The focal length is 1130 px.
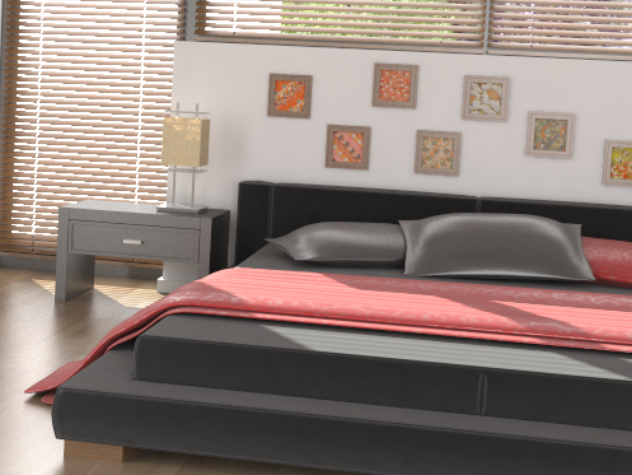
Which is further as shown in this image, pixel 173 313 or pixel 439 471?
pixel 173 313

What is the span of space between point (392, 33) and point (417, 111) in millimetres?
479

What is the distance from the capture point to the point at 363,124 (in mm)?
5192

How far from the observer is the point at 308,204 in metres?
5.08

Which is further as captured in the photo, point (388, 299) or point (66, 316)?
point (66, 316)

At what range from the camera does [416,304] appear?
3475 millimetres

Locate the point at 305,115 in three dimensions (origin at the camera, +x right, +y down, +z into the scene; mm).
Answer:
(-48, -567, 5211)

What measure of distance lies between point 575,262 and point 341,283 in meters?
1.01

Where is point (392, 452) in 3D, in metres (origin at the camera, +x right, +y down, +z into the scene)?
(0.19, 0.53, 2.82)

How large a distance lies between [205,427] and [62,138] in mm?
3116

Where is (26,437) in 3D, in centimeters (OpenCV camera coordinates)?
(-80, 55, 310)

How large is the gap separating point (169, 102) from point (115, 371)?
2662 millimetres

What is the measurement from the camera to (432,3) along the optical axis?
212 inches

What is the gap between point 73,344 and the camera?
4220mm

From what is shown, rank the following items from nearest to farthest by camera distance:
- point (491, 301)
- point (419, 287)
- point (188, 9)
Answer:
point (491, 301) → point (419, 287) → point (188, 9)

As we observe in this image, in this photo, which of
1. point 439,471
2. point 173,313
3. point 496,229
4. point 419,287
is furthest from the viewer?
point 496,229

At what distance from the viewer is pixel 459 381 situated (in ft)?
9.65

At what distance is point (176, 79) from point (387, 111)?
1.01 meters

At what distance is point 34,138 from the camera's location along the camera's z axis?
575 cm

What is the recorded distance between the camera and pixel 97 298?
16.9 ft

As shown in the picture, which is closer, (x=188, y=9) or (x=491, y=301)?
(x=491, y=301)

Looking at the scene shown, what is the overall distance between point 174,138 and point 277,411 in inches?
93.7

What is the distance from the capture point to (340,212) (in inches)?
199
